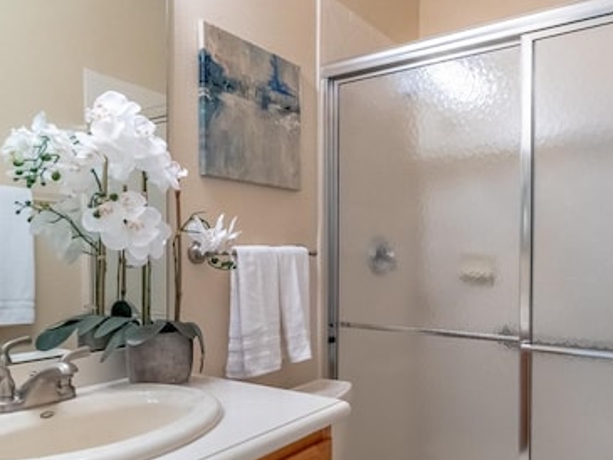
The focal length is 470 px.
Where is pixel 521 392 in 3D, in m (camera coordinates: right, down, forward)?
(0.69, 0.52, 1.42)

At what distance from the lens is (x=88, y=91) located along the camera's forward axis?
3.73 ft

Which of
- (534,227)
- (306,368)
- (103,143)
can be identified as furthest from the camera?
(306,368)

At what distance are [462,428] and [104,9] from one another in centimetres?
162

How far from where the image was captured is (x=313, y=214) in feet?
5.78

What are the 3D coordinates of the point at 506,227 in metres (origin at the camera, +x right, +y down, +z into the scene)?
(0.65, -0.01, 1.49)

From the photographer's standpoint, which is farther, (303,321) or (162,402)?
(303,321)

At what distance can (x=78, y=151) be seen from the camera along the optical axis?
3.28ft

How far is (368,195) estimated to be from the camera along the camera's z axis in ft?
5.94

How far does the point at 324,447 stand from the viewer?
3.02 feet

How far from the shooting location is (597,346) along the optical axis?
4.26ft

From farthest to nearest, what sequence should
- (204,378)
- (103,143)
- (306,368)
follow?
(306,368) > (204,378) > (103,143)

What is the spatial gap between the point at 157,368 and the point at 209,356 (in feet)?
0.88

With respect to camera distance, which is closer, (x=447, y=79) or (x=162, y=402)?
(x=162, y=402)

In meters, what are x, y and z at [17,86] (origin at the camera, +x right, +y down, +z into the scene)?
(-0.57, -0.28, 1.03)

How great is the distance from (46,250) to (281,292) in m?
0.66

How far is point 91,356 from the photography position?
1.10 m

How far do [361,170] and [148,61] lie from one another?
0.85m

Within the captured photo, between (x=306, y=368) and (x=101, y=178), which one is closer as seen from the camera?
(x=101, y=178)

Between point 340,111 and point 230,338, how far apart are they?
0.98m

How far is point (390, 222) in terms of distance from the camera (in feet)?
5.82

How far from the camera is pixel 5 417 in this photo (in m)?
0.86

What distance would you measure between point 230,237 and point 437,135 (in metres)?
0.86
